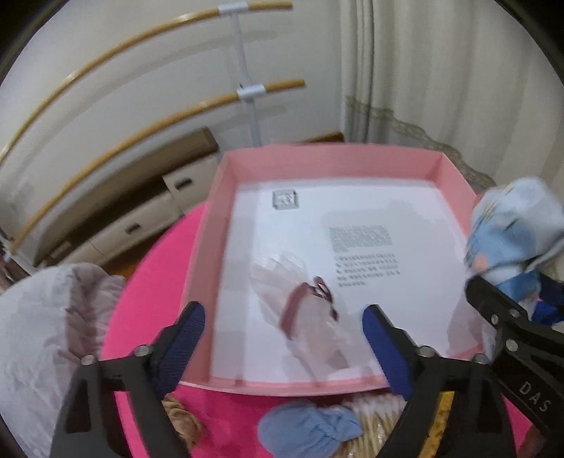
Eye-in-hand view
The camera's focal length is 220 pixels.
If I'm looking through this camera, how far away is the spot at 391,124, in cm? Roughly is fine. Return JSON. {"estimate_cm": 88}
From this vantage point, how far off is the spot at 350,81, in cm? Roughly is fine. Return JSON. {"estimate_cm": 84}
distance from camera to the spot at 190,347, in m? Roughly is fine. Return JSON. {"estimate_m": 0.09}
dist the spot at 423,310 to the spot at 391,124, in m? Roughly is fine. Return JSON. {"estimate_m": 1.05}
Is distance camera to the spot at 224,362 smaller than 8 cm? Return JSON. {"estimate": false}
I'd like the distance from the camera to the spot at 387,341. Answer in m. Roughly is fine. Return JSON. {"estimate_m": 0.08}
